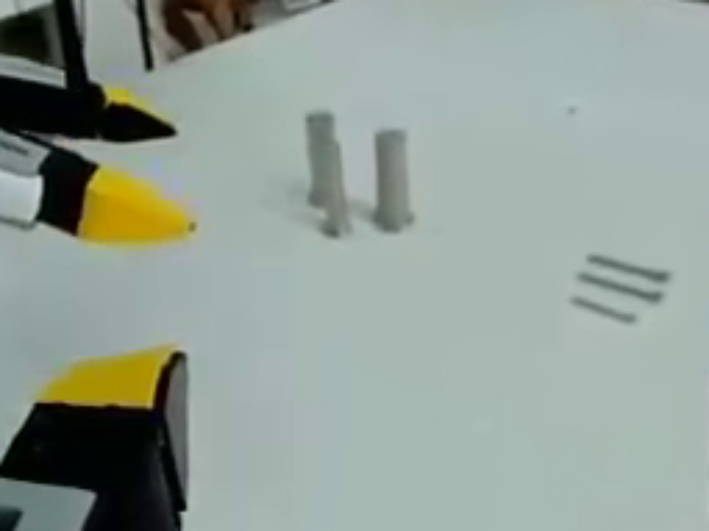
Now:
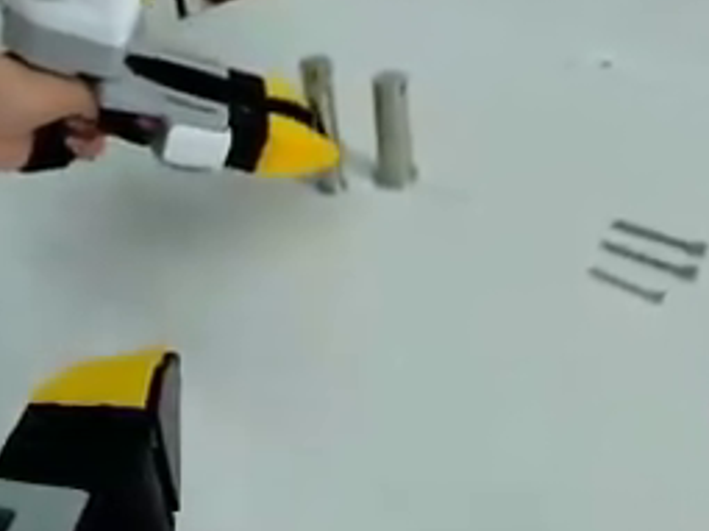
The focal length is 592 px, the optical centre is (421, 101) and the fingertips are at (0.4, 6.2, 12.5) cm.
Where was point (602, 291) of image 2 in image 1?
[582, 317]
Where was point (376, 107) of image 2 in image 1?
[378, 159]
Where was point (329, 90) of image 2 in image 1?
[333, 143]
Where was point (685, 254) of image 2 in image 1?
[651, 281]
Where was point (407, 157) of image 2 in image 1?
[404, 203]
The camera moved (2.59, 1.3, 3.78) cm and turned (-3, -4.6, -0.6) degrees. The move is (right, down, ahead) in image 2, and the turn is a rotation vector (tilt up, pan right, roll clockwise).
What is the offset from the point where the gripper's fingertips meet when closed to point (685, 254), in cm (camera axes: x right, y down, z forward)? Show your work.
Match in image 1: (651, 281)
Lens distortion: too large to triangulate
Depth by eye ~ 26.8 cm
Right of the camera ~ 13.2 cm
Down from the camera ~ 7.7 cm
Offset = (right, down, depth) - fingertips = (13.2, 7.7, 26.8) - (0.4, 6.2, 12.5) = (12.8, 1.5, 14.3) cm
Would closing now pinch that exact spot? no
